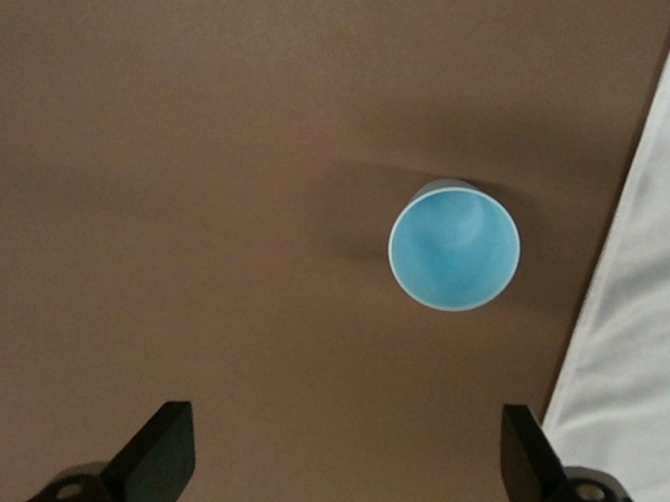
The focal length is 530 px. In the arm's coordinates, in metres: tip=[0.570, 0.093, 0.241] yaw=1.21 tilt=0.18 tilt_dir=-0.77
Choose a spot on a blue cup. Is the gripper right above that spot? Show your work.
Blue cup: pixel (455, 246)
Where the gripper would land: (389, 236)
Error right in the image ≈ 0.049 m
Error up in the image ≈ -0.005 m
Image right, in the arm's axes = (cos(yaw), sin(yaw)) = (cos(1.21), sin(1.21)) = (0.353, 0.936)
Image up, in the arm's axes = (-sin(yaw), cos(yaw)) = (-0.936, 0.353)
Move = error right × image right + error up × image up = 0.049 × (0.353, 0.936) + (-0.005) × (-0.936, 0.353) = (0.022, 0.044) m
New position = tip + move = (0.570, 0.093) + (0.022, 0.044) = (0.592, 0.137) m
Distance to move = √(0.022² + 0.044²) = 0.049 m
Lined up (within 0.02 m)? 0.049 ≥ 0.02, so no
